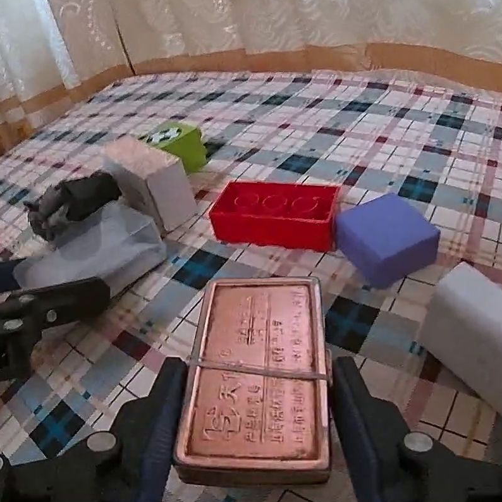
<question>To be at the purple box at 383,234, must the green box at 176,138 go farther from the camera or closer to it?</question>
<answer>Closer</answer>
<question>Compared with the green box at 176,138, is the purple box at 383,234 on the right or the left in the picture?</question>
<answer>Right</answer>
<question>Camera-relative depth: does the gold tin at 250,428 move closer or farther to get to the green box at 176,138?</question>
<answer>Farther</answer>
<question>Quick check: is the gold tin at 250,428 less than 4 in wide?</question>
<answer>Yes</answer>
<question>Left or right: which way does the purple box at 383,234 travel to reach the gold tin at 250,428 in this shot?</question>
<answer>Left</answer>
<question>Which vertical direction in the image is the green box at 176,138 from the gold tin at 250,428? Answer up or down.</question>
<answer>Up</answer>
